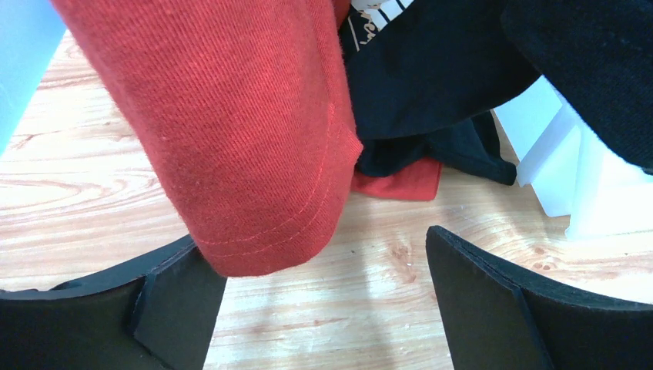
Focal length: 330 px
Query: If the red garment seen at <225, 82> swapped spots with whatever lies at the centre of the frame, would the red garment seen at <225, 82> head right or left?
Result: right
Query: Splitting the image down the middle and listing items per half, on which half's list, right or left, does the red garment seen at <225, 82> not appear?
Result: right
